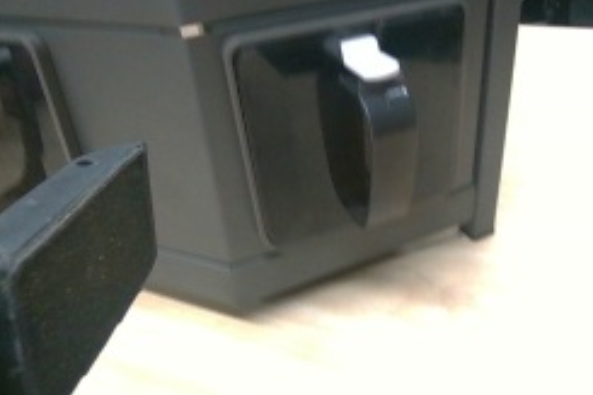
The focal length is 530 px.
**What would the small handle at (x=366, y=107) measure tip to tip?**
60 millimeters.

